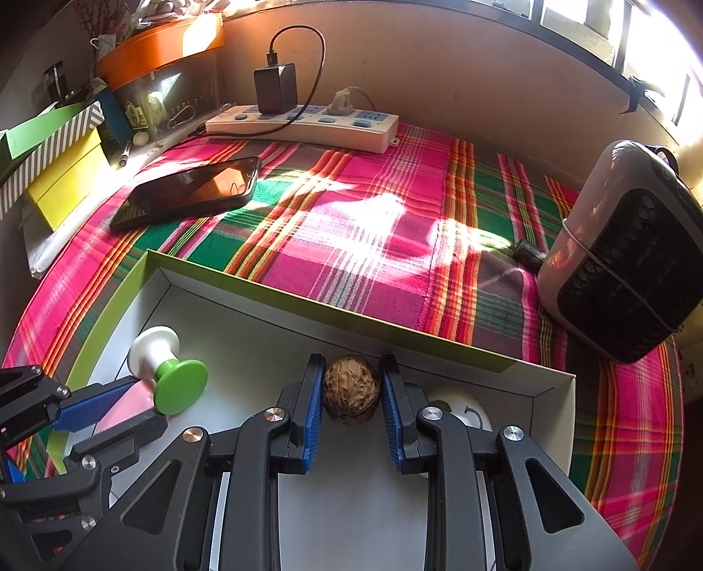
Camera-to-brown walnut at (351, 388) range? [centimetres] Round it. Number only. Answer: 10
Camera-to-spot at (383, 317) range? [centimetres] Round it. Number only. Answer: 15
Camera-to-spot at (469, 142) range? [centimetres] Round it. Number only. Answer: 30
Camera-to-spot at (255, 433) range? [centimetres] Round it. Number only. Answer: 7
